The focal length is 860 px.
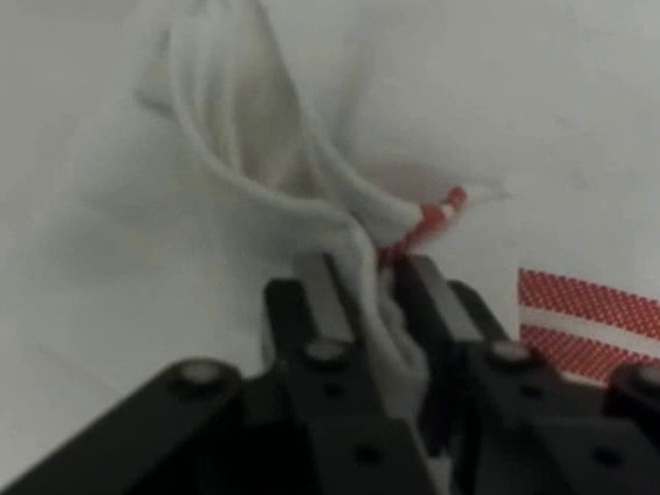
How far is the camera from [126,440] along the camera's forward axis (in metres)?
0.104

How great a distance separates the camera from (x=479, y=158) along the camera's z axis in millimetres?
226

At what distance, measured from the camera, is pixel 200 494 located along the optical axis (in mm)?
116

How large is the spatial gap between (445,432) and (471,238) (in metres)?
0.098

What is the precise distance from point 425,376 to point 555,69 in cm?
10.5

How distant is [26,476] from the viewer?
9.6cm

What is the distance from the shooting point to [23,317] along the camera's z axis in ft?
0.904

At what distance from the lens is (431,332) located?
0.487ft

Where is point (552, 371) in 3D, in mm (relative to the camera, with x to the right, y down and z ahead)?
(32, 18, 134)

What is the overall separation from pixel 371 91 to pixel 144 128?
6.1 cm

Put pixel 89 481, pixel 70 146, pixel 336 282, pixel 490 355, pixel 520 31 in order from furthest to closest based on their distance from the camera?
1. pixel 70 146
2. pixel 520 31
3. pixel 336 282
4. pixel 490 355
5. pixel 89 481

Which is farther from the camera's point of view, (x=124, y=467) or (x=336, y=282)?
(x=336, y=282)

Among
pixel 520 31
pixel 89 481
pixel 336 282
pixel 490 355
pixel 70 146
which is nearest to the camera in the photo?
pixel 89 481

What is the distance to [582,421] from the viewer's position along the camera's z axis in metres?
0.113

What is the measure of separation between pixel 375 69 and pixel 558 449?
0.414ft

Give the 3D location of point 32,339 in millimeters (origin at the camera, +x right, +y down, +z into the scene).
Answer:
(-103, 32, 286)

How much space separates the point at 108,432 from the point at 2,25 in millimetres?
176

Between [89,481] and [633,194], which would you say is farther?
[633,194]

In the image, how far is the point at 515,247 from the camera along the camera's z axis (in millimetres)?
238

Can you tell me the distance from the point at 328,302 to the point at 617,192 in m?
0.116

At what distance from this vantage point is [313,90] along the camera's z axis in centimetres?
20.4

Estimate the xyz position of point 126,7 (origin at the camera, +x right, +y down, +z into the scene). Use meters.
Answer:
(-0.058, -0.069, 0.238)

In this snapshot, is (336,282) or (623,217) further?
(623,217)
